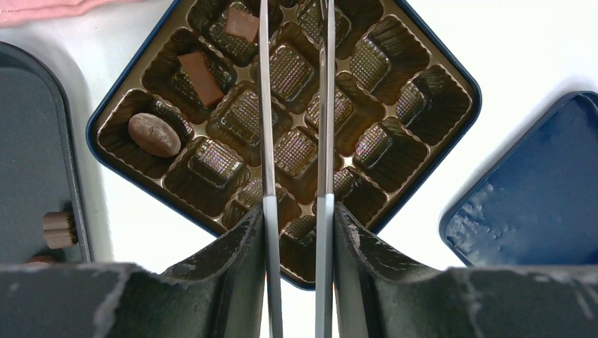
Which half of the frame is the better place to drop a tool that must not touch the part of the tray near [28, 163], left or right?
right
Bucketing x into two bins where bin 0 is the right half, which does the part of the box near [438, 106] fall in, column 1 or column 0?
column 0
